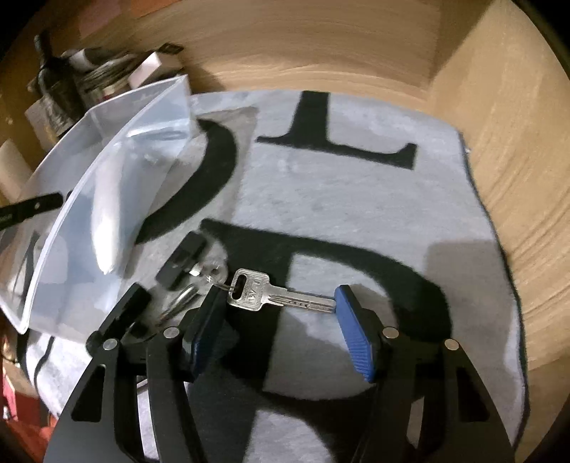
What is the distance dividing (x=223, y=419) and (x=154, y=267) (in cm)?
11.0

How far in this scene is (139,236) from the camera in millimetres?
152

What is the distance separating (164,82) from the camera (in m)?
0.17

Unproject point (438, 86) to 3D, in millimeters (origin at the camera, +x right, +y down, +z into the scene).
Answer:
(250, -234, 211)

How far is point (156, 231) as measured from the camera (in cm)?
15.4

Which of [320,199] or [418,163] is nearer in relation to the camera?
[320,199]

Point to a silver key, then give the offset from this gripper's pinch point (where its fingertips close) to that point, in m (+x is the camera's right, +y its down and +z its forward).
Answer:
[271, 294], offset (-0.006, -0.003, -0.006)

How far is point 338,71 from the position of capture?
273 mm

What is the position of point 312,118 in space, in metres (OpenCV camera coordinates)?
(0.040, -0.139, 0.232)

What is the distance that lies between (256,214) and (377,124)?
0.19 m

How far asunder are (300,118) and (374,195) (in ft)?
0.45

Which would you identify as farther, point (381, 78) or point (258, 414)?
point (381, 78)

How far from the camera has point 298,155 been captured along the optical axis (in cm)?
19.4

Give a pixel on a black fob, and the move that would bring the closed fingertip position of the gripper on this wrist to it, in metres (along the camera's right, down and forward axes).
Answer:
(182,260), offset (-0.064, -0.020, 0.004)

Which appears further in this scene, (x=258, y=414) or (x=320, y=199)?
(x=320, y=199)

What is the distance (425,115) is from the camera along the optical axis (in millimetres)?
219

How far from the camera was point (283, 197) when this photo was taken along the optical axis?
0.17m

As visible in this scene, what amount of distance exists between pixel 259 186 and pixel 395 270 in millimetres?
121

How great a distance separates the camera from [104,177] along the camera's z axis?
0.11m
